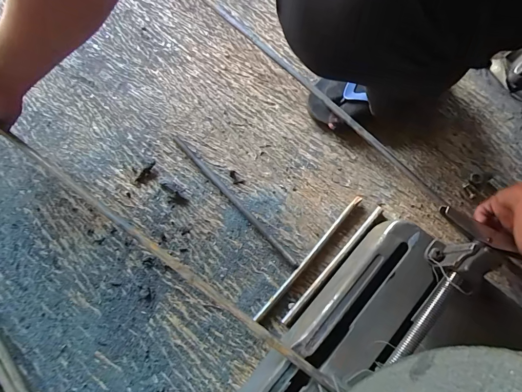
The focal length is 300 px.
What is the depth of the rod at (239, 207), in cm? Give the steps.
Endpoints: (173, 136), (297, 268)
Physical span ≈ 29.4 cm
Span in the image = √((297 - 173)² + (268 - 136)²) = 181 px
Depth = focal length × physical span / span in the image = 300 × 29.4 / 181 = 48.7 cm
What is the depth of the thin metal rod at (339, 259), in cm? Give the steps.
Endpoints: (383, 210), (285, 326)
Physical span ≈ 23.6 cm
Span in the image = √((383 - 285)² + (326 - 210)²) = 152 px
Depth = focal length × physical span / span in the image = 300 × 23.6 / 152 = 46.6 cm
